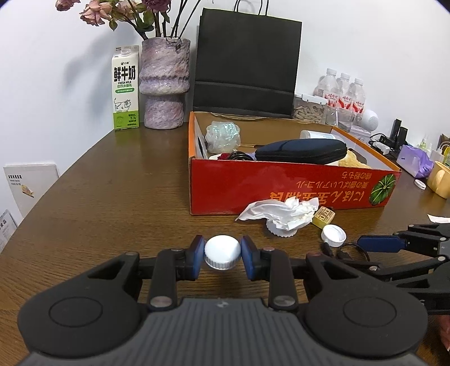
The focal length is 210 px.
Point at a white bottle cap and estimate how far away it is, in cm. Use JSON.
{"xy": [222, 252], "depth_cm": 13.3}
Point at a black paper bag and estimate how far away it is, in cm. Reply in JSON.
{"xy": [245, 65], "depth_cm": 45.4}
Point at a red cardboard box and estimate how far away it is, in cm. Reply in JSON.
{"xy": [281, 191], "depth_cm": 23.3}
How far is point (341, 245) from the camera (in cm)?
20.8
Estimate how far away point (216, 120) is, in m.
0.41
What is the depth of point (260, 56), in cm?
44.2
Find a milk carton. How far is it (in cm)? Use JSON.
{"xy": [126, 90], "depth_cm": 46.9}
